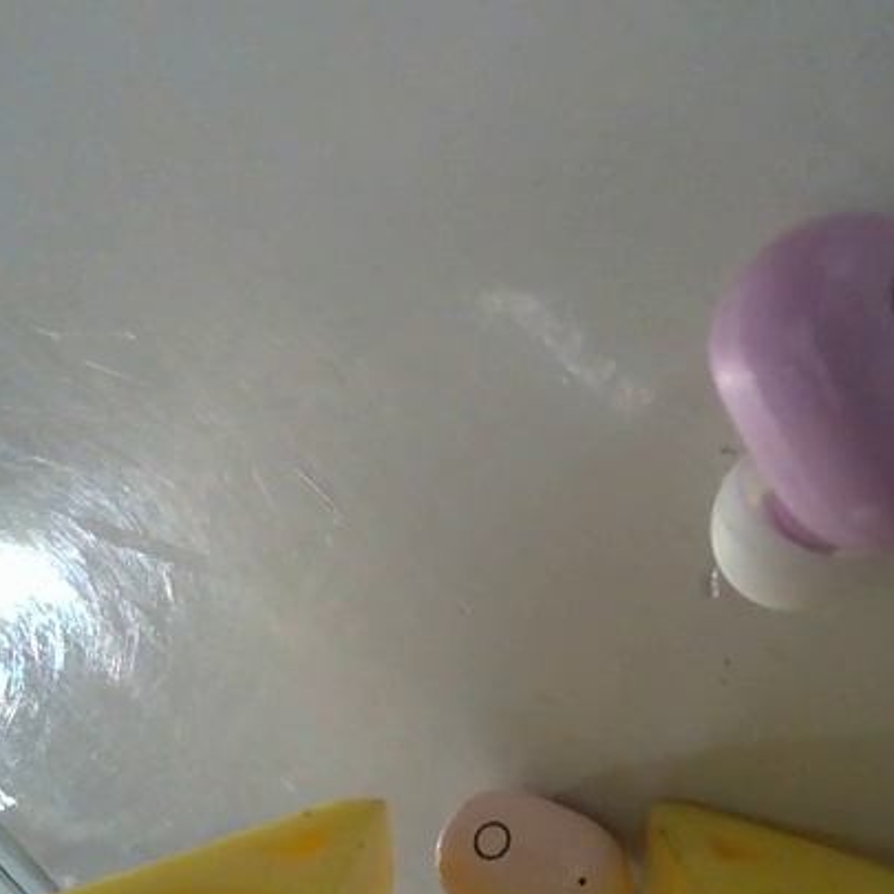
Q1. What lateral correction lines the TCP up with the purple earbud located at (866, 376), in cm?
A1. Something like 2.0 centimetres right.

